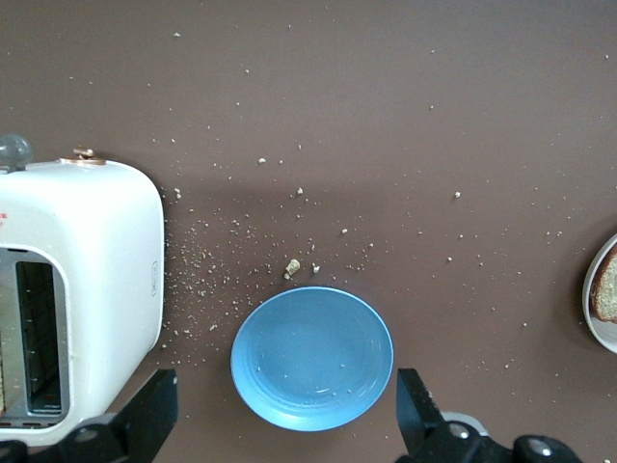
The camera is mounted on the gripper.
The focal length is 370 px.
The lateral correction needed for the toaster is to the left.
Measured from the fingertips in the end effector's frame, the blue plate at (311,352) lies 10 millimetres to the right, 111 millimetres down and 296 millimetres forward.
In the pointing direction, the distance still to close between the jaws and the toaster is 108 millimetres.
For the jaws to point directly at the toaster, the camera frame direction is up.
